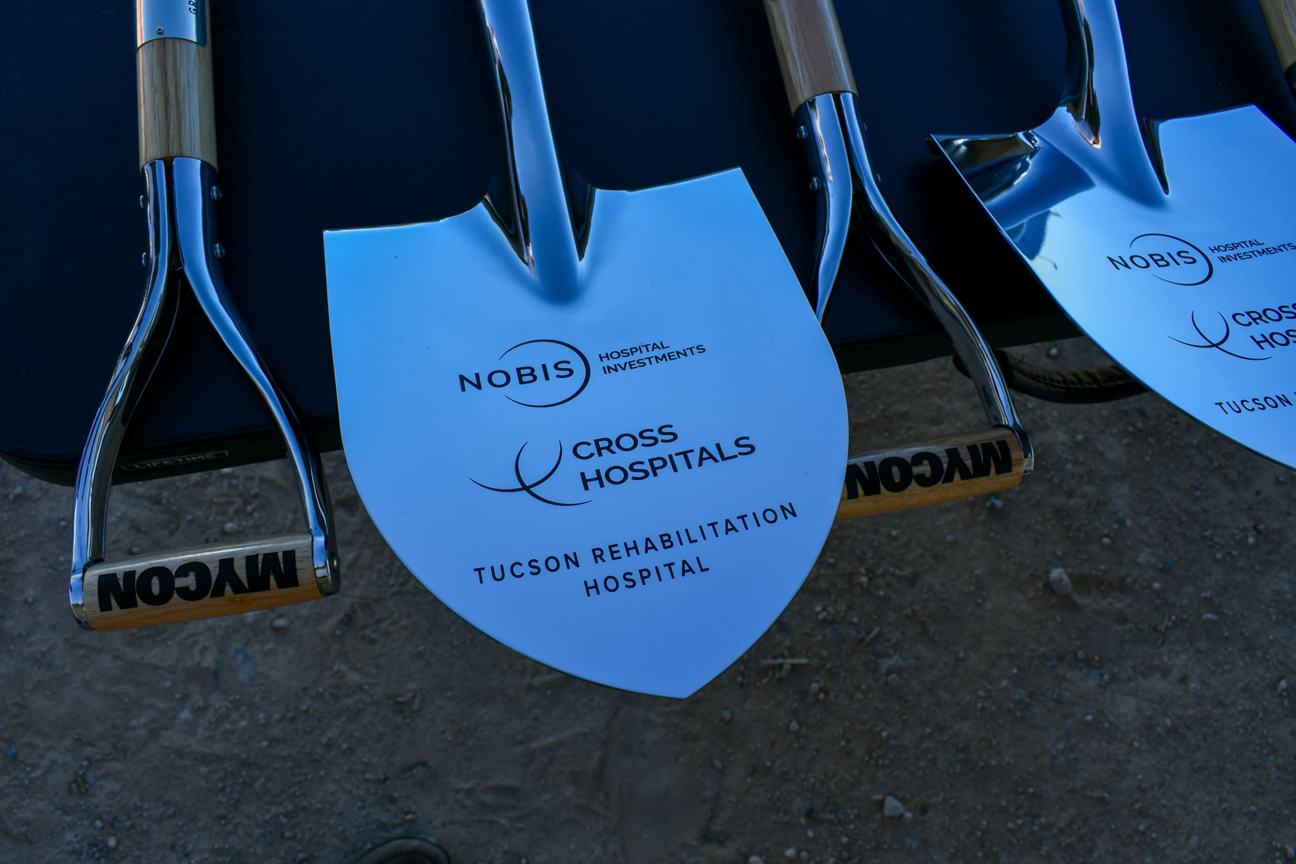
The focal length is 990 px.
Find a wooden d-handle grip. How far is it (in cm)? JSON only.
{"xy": [201, 582], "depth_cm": 42.7}
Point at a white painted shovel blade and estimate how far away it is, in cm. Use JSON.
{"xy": [594, 427], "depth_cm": 45.0}
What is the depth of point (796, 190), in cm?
55.5
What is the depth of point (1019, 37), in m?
0.608
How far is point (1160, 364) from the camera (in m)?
0.479
